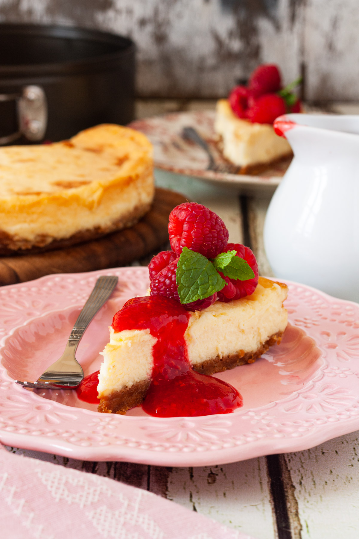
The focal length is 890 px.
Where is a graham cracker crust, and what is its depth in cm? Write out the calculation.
Position in the image: (205, 367)
Opposite edges: (97, 409), (280, 341)
Apparent size = sqrt((280 - 97)^2 + (409 - 341)^2) = 195 px
True size: about 7.6 cm
Depth = focal length * true size / apparent size = 890 * 7.6 / 195 = 34.7 cm
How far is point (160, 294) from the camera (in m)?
0.354
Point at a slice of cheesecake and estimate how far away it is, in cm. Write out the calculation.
Position in the image: (202, 342)
Opposite edges: (97, 387), (283, 307)
Apparent size = sqrt((283 - 97)^2 + (387 - 307)^2) = 202 px
True size: about 8.2 cm
Depth = focal length * true size / apparent size = 890 * 8.2 / 202 = 36.1 cm
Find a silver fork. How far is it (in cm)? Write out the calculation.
Position in the image: (68, 359)
Opposite edges: (49, 388), (111, 275)
Apparent size = sqrt((111 - 49)^2 + (388 - 275)^2) = 129 px
True size: about 5.2 cm
Depth = focal length * true size / apparent size = 890 * 5.2 / 129 = 35.9 cm
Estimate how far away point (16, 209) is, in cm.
43.6
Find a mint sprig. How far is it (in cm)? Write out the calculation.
Position in the image: (207, 274)
Opposite edges: (176, 281), (249, 264)
Apparent size = sqrt((249 - 176)^2 + (281 - 264)^2) = 75 px
True size: about 2.9 cm
Depth = focal length * true size / apparent size = 890 * 2.9 / 75 = 34.4 cm
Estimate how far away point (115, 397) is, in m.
0.337
